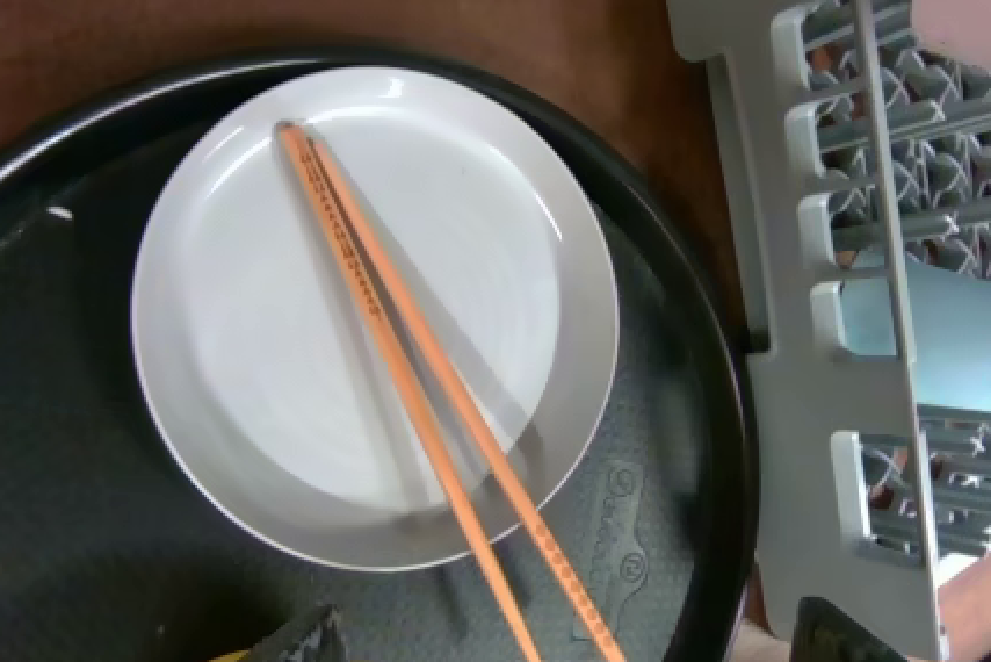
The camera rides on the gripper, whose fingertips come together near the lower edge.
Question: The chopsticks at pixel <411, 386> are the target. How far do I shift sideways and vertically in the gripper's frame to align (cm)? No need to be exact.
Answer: left: 6 cm; down: 6 cm

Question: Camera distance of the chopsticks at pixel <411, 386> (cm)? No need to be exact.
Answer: approx. 29 cm

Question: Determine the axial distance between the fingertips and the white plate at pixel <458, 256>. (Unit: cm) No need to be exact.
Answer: approx. 23 cm

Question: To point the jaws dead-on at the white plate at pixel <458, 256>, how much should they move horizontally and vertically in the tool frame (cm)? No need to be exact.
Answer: left: 5 cm; down: 2 cm

